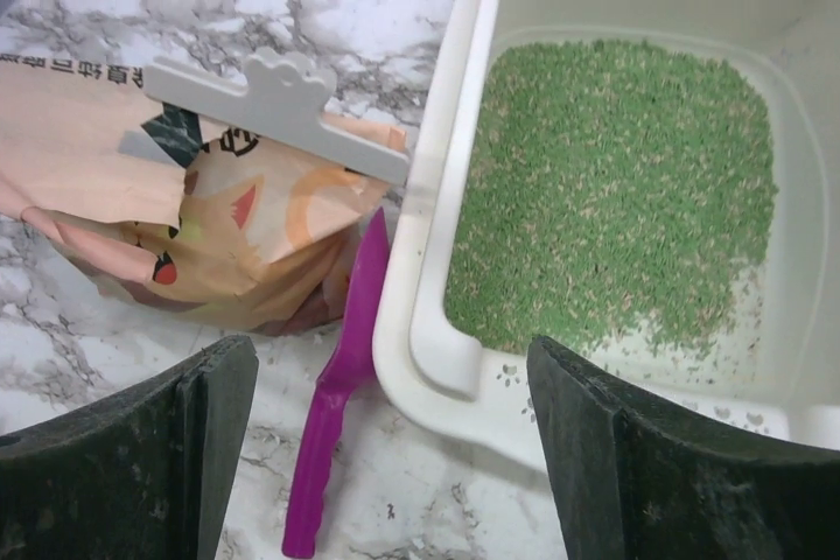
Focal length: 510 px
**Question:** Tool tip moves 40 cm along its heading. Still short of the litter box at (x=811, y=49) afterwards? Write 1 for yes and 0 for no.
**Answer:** 0

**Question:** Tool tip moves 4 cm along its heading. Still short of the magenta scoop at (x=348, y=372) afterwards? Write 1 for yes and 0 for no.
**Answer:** 1

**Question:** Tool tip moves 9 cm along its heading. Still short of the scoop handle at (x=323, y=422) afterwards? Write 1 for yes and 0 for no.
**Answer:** 0

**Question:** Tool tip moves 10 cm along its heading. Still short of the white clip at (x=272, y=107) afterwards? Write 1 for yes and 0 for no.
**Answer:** 1

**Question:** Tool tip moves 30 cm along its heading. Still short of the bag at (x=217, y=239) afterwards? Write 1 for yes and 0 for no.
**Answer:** 0

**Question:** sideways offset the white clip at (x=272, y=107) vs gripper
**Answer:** That's 0.066 m left.

